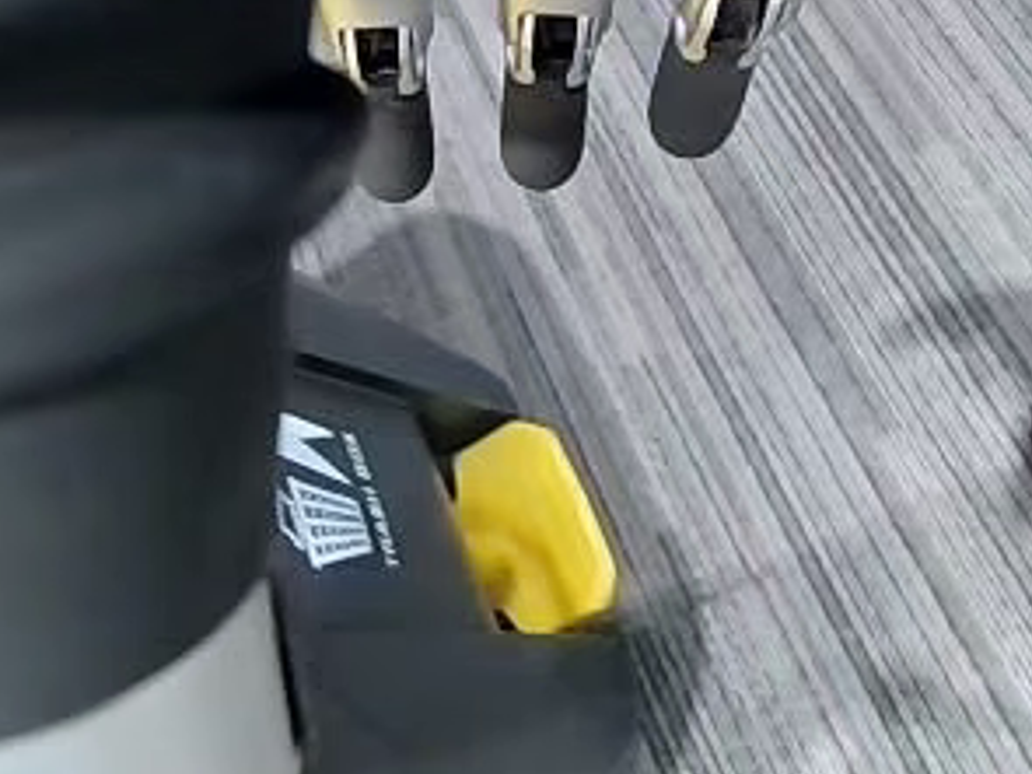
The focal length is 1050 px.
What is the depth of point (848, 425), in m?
0.595
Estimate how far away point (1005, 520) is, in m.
0.552
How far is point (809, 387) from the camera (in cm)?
60.9
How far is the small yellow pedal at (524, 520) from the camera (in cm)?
59.5
